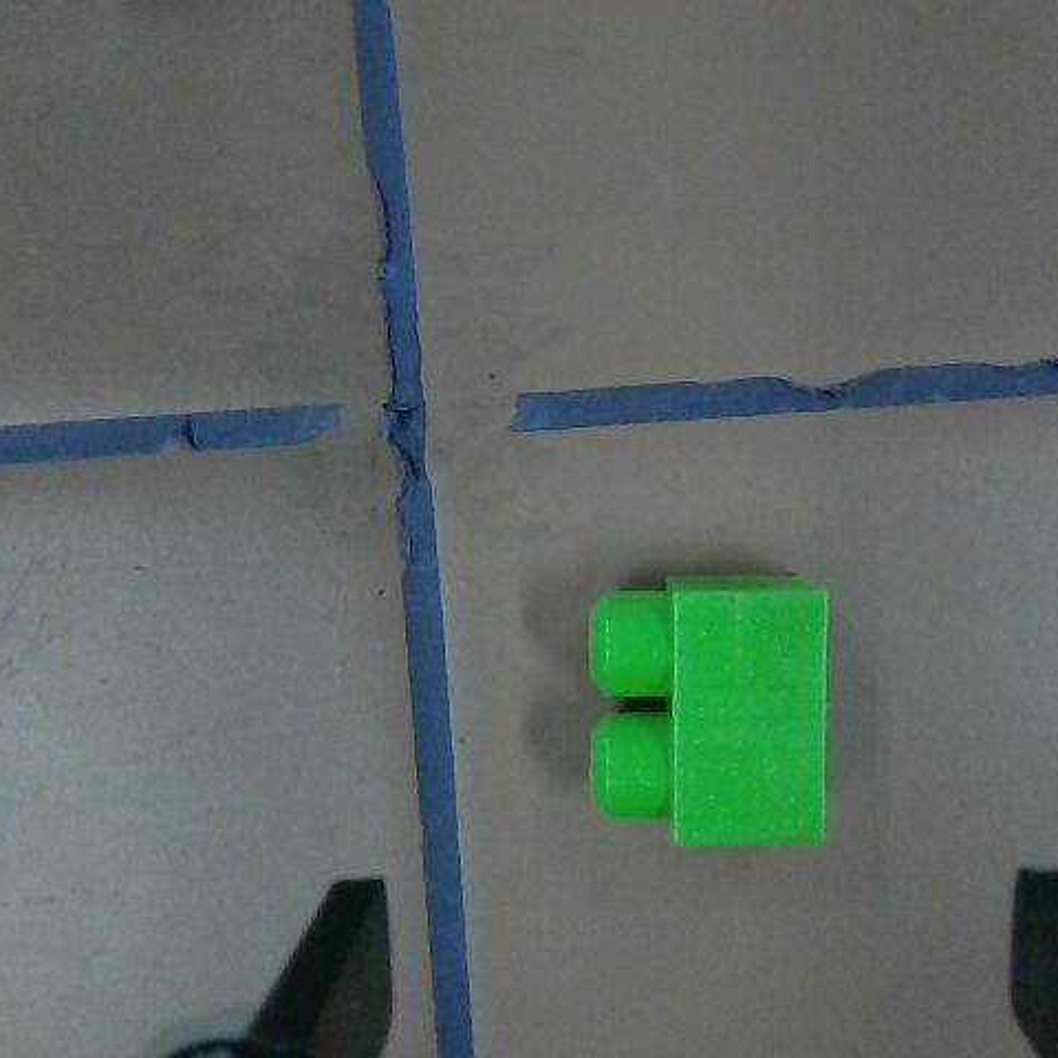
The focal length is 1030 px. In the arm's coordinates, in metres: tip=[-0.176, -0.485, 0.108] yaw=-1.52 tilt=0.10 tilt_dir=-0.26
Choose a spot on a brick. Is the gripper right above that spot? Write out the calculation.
Brick: at (715, 710)
Where the gripper would land: (658, 761)
Gap right in the picture ≈ 0.013 m
Gap up in the picture ≈ 0.013 m
Picture right, in the arm's axes = (cos(yaw), sin(yaw)) = (cos(-1.52), sin(-1.52)) = (0.051, -0.999)
Picture up, in the arm's axes = (-sin(yaw), cos(yaw)) = (0.999, 0.051)
Move = gap right × picture right + gap up × picture up = 0.013 × (0.051, -0.999) + 0.013 × (0.999, 0.051) = (0.014, -0.012) m
Target = tip + move = (-0.176, -0.485) + (0.014, -0.012) = (-0.162, -0.497) m
Length of the move = √(0.014² + (-0.012)²) = 0.018 m
Lined up (within 0.02 m)? 0.018 < 0.02, so yes
